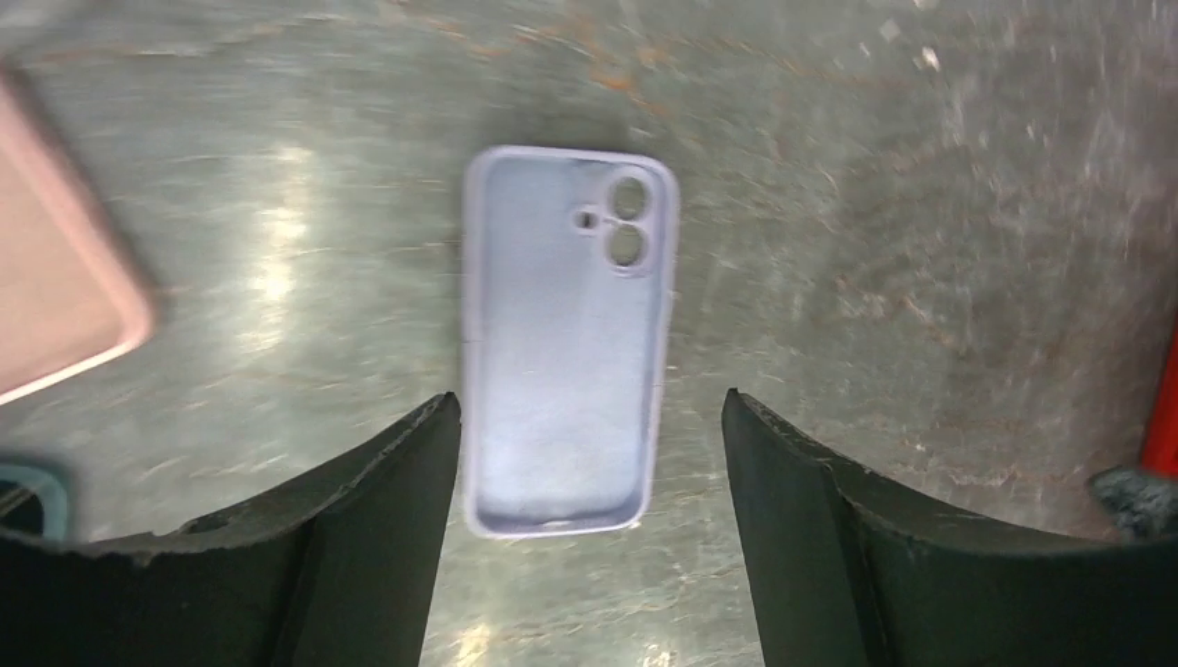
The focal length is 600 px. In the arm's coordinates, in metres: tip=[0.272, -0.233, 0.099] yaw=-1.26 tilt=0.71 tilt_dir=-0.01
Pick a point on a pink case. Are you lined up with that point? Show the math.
Pink case: pixel (61, 278)
Going straight down, the gripper lands at: (533, 334)
Gap right in the picture ≈ -0.152 m
Gap up in the picture ≈ 0.028 m
Picture right, in the arm's axes = (cos(yaw), sin(yaw)) = (cos(-1.26), sin(-1.26)) = (0.306, -0.952)
Picture up, in the arm's axes = (-sin(yaw), cos(yaw)) = (0.952, 0.306)
Move = gap right × picture right + gap up × picture up = -0.152 × (0.306, -0.952) + 0.028 × (0.952, 0.306) = (-0.020, 0.153) m
Target = tip + move = (0.272, -0.233) + (-0.020, 0.153) = (0.252, -0.080) m
Length of the move = √((-0.020)² + 0.153²) = 0.154 m
Lined up (within 0.02 m)? 0.154 ≥ 0.02, so no
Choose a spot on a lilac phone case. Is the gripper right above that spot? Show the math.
Lilac phone case: pixel (568, 341)
Going straight down, the gripper lands at: (533, 334)
Gap right in the picture ≈ 0.015 m
Gap up in the picture ≈ -0.004 m
Picture right, in the arm's axes = (cos(yaw), sin(yaw)) = (cos(-1.26), sin(-1.26)) = (0.306, -0.952)
Picture up, in the arm's axes = (-sin(yaw), cos(yaw)) = (0.952, 0.306)
Move = gap right × picture right + gap up × picture up = 0.015 × (0.306, -0.952) + (-0.004) × (0.952, 0.306) = (0.001, -0.016) m
Target = tip + move = (0.272, -0.233) + (0.001, -0.016) = (0.273, -0.249) m
Length of the move = √(0.001² + (-0.016)²) = 0.016 m
Lined up (within 0.02 m)? 0.016 < 0.02, so yes
